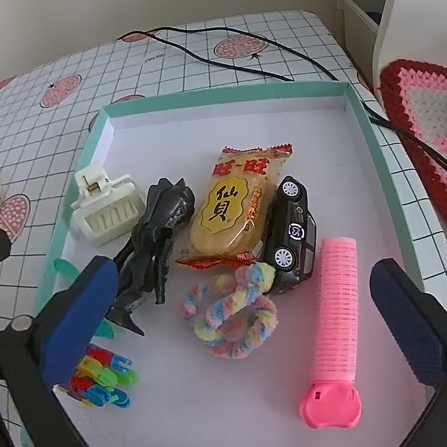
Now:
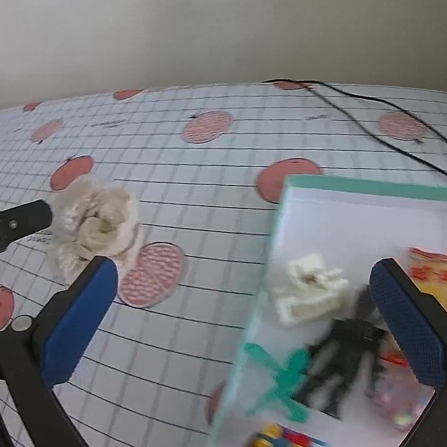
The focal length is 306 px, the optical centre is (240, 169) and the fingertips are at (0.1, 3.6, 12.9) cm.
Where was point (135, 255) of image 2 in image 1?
out of view
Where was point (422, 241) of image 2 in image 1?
[242, 141]
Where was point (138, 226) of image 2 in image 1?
out of view
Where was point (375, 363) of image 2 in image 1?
[163, 266]
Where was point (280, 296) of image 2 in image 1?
[74, 210]
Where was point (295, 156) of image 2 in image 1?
[127, 94]
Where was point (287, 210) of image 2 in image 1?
[100, 139]
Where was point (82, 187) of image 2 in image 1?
out of view
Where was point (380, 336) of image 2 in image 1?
[168, 235]
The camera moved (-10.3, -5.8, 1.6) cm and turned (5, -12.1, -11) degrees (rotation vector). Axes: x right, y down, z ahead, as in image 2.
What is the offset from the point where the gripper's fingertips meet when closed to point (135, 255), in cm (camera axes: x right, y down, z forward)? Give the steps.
Match in image 1: out of view, so can't triangulate
Depth by eye: about 25.8 cm
Right of the camera: about -9.5 cm
Down from the camera: about 7.8 cm
From the fingertips = (right, down, depth) - fingertips = (-9.5, 7.8, 25.8) - (0.1, 3.6, 12.9) = (-9.6, 4.2, 12.9) cm
If I closed now, would that point be between the fingertips? no
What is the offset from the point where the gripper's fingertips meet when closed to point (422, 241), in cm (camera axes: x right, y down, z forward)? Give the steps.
Match in image 1: (242, 141)
Lens distortion: too large to triangulate
Depth by eye: about 23.1 cm
Right of the camera: about 16.1 cm
Down from the camera: about 6.3 cm
From the fingertips = (right, down, depth) - fingertips = (16.1, 6.3, 23.1) - (0.1, 3.6, 12.9) = (16.0, 2.7, 10.2) cm
If I closed now, would that point be between the fingertips? no
